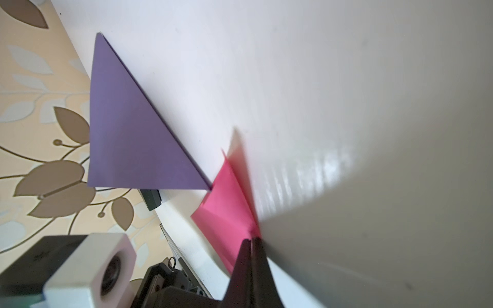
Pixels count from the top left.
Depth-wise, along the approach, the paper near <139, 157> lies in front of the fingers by fifty-eight millimetres.
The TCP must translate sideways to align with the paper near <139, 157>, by eighty-nine millimetres left.
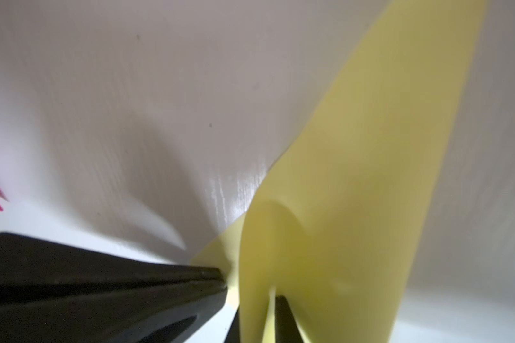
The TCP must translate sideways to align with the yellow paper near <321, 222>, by twenty-one millimetres right.
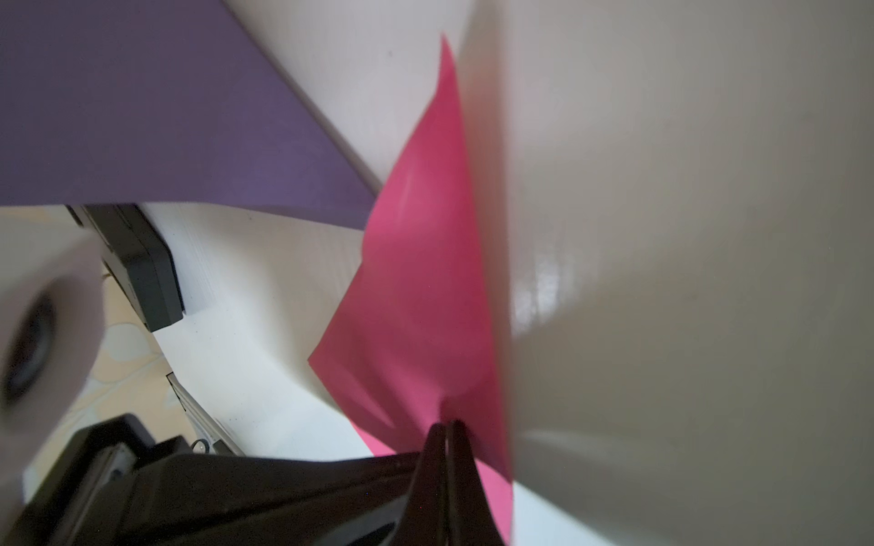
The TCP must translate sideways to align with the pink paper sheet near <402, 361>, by thirteen millimetres left.
